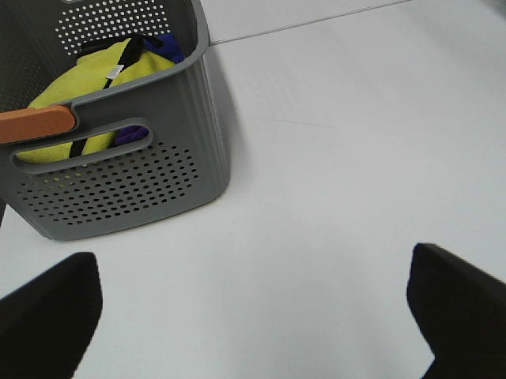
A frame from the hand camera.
If the end effector should aim straight at the orange bar at column 35, row 124, what in-plane move is needed? Report lengths in meters. Tell me briefly.

Roughly 0.156 m left and 0.003 m up.

Operator check: the yellow cloth at column 87, row 79 left or right of TCP? Tell me briefly.

Left!

Would a 0.3 m advance of the TCP along its approach vector fall short of the yellow cloth at column 87, row 79?

Yep.

up or down, tool frame, gripper line to the yellow cloth at column 87, row 79, how far
Report lengths in meters. Tell me briefly.

Roughly 0.011 m up.

